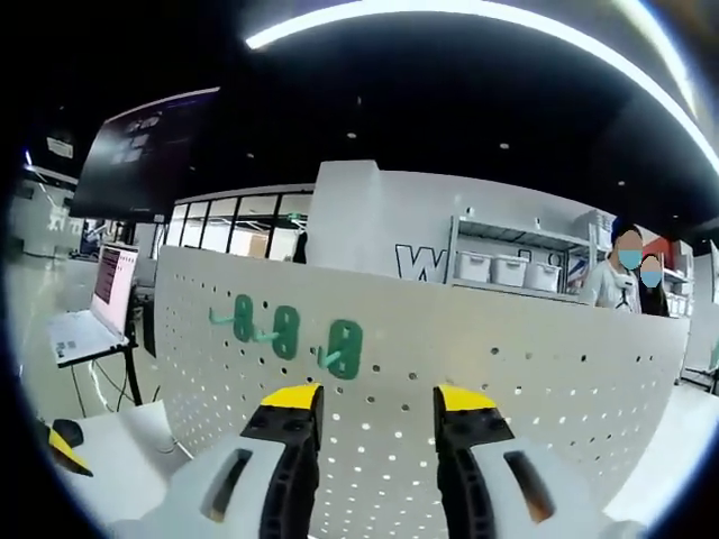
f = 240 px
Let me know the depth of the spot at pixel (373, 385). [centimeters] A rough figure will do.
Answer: 16 cm
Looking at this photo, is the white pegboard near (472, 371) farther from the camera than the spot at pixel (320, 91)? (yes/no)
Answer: No
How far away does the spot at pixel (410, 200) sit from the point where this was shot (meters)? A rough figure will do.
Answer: 2.73 m
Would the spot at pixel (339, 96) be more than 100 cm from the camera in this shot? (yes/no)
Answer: Yes
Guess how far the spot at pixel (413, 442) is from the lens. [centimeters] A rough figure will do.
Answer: 14 cm
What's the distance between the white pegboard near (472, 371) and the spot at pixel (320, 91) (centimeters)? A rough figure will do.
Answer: 252 cm
